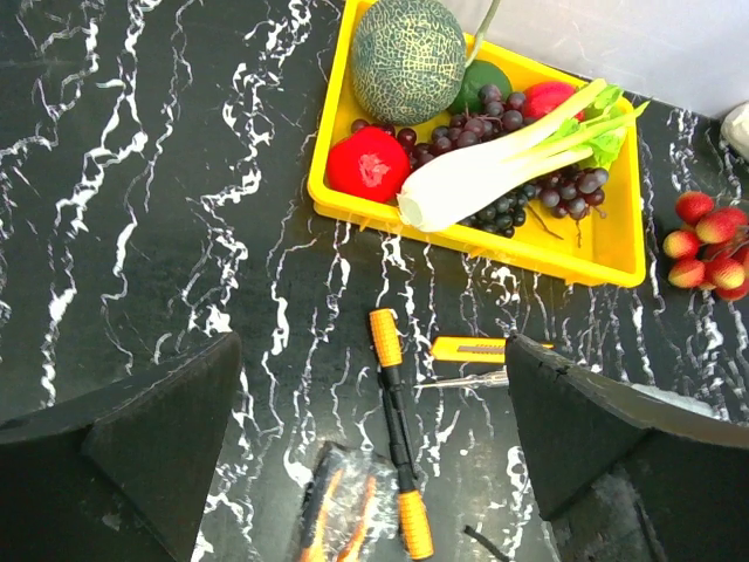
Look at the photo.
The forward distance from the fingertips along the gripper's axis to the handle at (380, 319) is 6.7 inches.
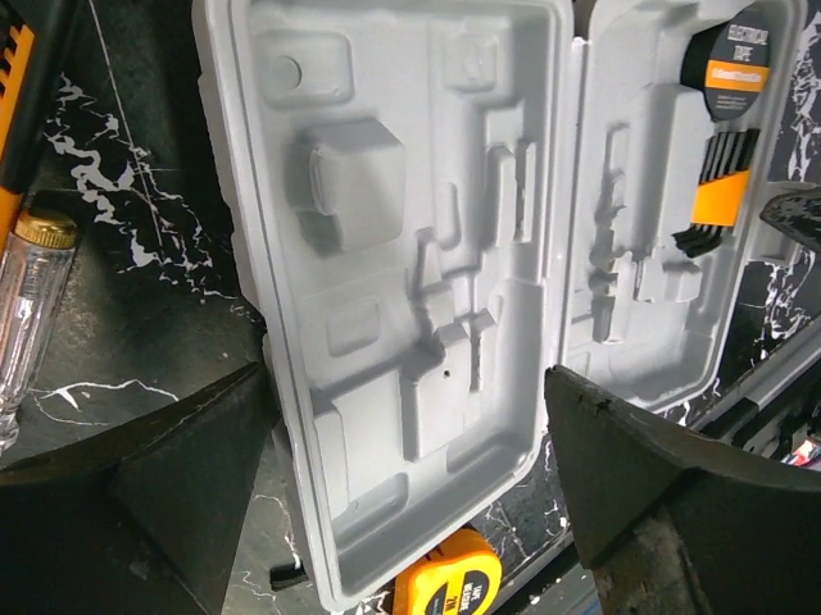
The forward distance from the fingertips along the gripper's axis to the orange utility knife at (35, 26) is 1.6 inches.
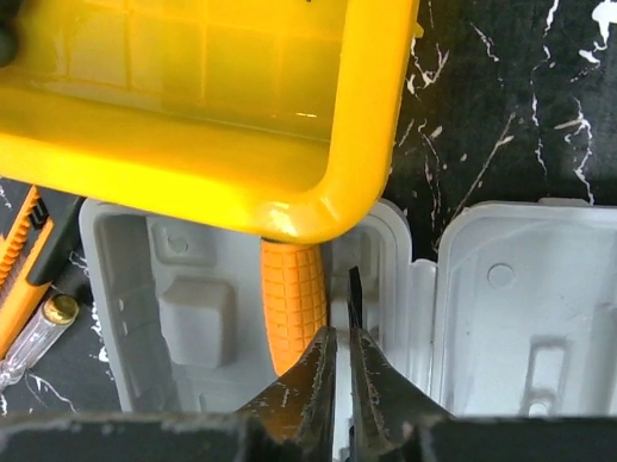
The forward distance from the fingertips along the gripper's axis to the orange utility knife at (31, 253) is 2.0 inches.
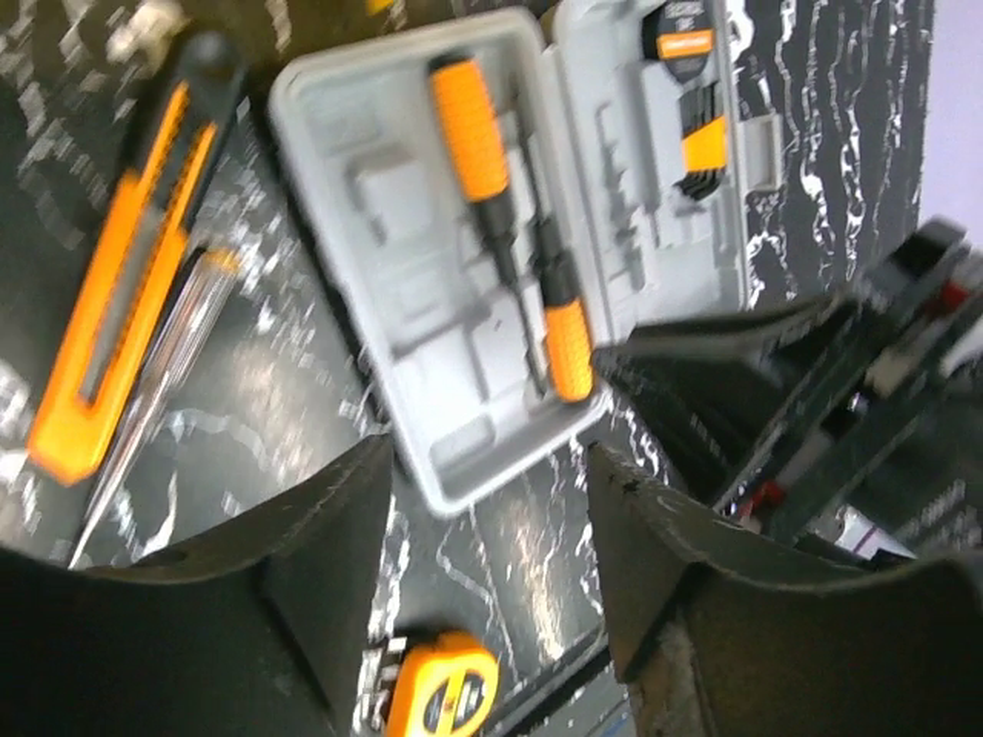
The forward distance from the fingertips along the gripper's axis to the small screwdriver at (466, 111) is 6.2 inches.
